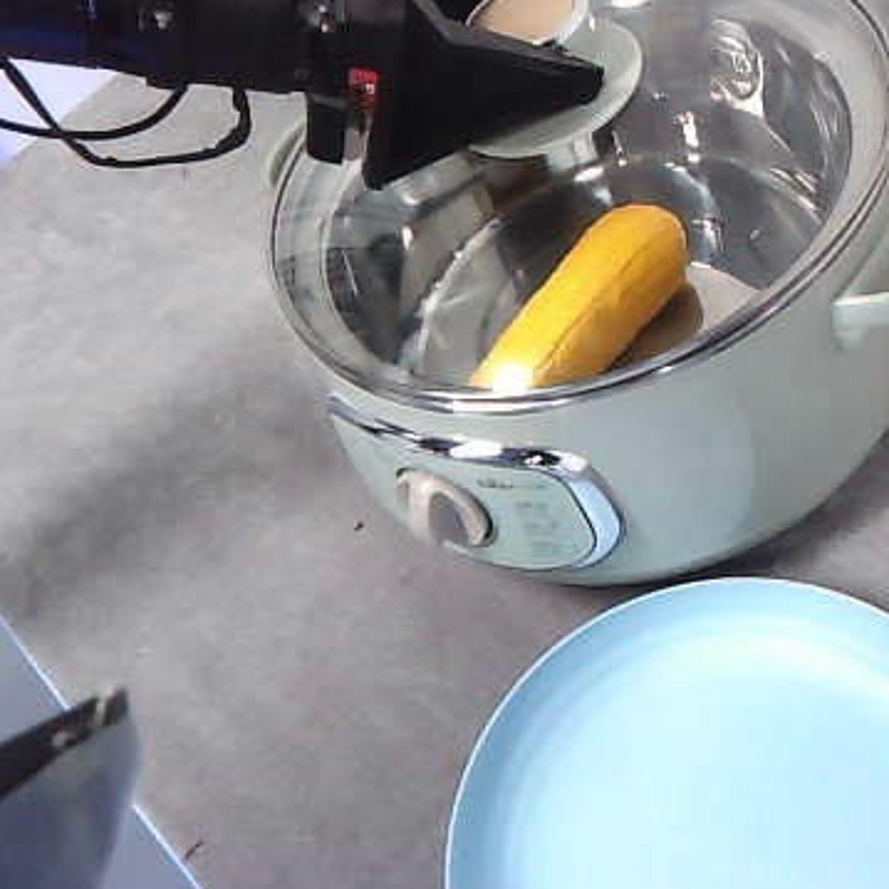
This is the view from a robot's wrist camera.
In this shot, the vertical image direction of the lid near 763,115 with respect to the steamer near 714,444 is up.
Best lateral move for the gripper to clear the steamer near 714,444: left.
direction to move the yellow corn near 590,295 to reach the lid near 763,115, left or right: right
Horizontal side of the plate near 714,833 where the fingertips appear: left
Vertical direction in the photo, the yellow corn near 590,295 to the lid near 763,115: up.
